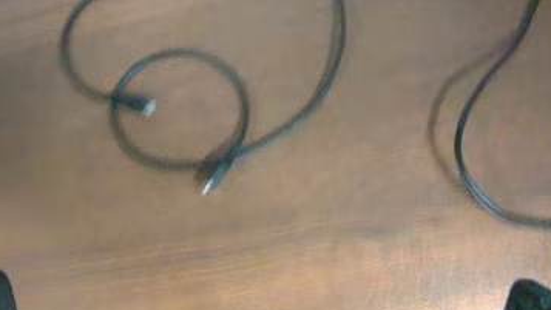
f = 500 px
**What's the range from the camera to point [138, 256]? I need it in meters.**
Maybe 0.476 m.

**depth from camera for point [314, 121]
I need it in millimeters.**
About 489 mm from the camera.

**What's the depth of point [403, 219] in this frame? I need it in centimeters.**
Roughly 46.0 cm from the viewpoint.

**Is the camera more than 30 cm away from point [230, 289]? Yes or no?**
Yes.

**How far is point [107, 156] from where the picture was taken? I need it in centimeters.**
Roughly 50.2 cm.

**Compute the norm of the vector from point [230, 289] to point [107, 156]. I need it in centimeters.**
It's about 18.1 cm.

